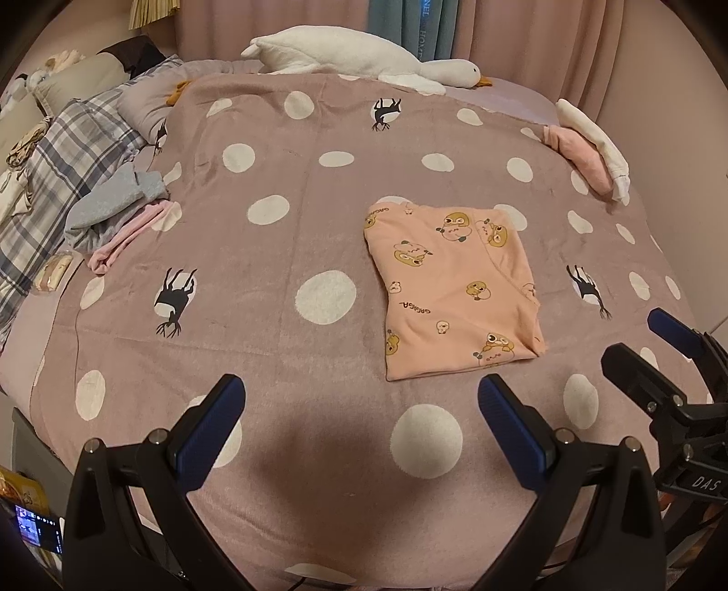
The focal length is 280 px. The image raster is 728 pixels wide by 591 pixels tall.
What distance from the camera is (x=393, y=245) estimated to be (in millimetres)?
317

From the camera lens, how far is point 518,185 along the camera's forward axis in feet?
1.584

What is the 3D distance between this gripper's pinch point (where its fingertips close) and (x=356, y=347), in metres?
0.138

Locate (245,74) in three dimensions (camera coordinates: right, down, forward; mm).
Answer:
(-275, -511, 442)

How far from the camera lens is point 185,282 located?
305 mm

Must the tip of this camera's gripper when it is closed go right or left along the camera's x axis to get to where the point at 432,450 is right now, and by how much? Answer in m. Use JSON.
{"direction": "right", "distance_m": 0.059}

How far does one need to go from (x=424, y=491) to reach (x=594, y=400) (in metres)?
0.232

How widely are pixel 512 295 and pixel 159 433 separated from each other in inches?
11.92

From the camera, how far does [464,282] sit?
288 mm

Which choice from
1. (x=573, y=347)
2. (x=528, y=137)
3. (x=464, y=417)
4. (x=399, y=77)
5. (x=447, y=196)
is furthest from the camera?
(x=399, y=77)

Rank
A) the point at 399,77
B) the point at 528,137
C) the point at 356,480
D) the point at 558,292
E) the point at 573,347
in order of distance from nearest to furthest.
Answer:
1. the point at 356,480
2. the point at 573,347
3. the point at 558,292
4. the point at 528,137
5. the point at 399,77

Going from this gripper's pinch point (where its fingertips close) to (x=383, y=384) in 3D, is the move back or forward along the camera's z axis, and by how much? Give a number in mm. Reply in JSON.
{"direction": "forward", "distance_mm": 117}

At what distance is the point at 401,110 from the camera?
0.508 metres

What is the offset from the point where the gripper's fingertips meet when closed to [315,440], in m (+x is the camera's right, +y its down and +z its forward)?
(-0.042, 0.088, 0.084)

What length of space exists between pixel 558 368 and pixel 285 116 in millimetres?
647

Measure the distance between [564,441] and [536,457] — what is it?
0.011m

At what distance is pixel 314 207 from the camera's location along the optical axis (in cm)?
39.7

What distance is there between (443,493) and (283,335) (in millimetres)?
214

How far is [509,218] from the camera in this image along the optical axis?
1.036ft

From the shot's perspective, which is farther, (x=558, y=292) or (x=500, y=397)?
(x=558, y=292)

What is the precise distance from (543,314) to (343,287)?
0.251 meters

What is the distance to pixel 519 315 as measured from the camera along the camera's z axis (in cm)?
25.4

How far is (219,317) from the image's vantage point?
0.280 m

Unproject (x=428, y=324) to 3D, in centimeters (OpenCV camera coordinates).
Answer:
(5.8, 2.5, 25.3)

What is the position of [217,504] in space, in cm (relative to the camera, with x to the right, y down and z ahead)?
(-12.7, 17.9, 16.6)

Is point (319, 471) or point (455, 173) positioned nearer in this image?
point (319, 471)

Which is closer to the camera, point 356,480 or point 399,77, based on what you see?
point 356,480
